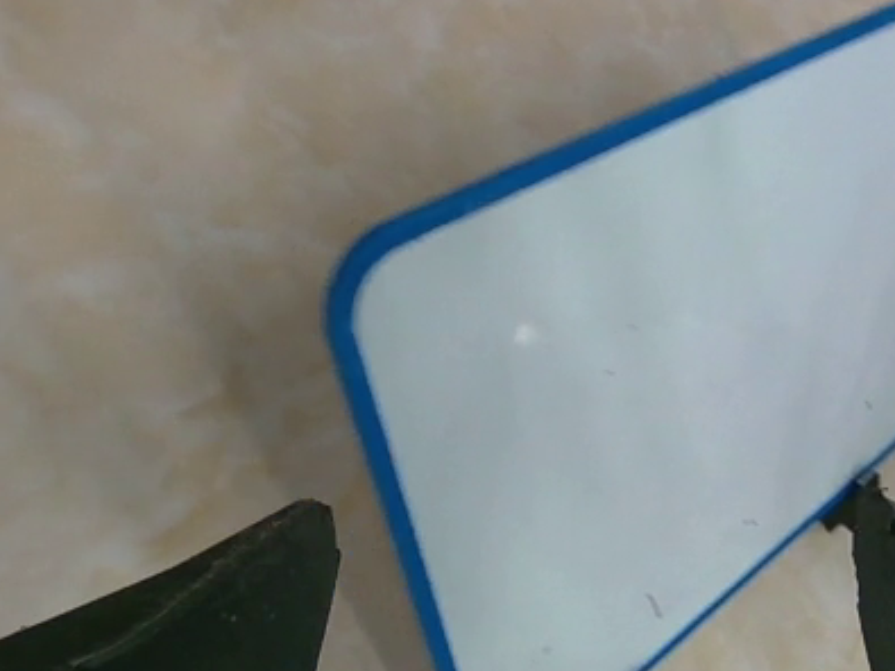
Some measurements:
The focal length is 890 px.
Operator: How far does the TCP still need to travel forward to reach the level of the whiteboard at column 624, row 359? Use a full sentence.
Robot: The whiteboard at column 624, row 359 lies ahead of the gripper tips, along the gripper axis, by 3.8 in.
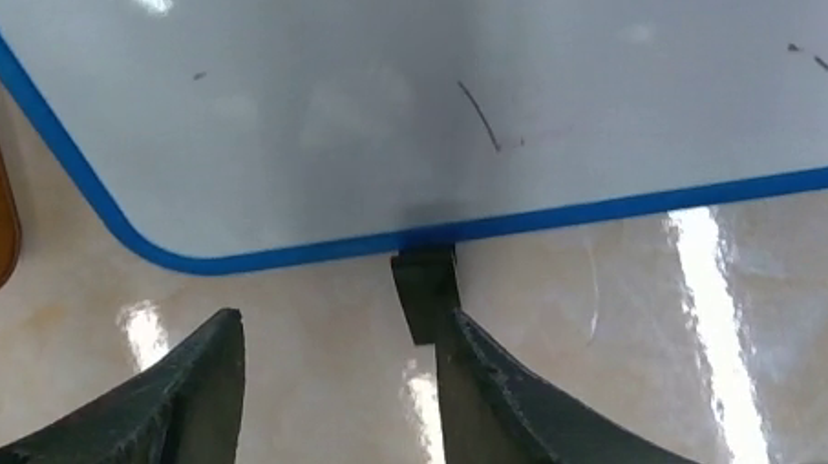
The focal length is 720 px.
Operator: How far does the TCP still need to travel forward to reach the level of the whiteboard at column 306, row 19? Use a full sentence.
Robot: The whiteboard at column 306, row 19 lies ahead of the gripper tips, along the gripper axis, by 1.2 in.
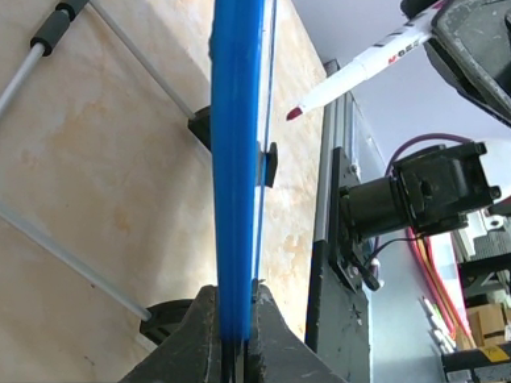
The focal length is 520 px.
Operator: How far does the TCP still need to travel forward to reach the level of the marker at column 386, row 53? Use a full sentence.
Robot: The marker at column 386, row 53 lies ahead of the gripper tips, along the gripper axis, by 4.1 in.
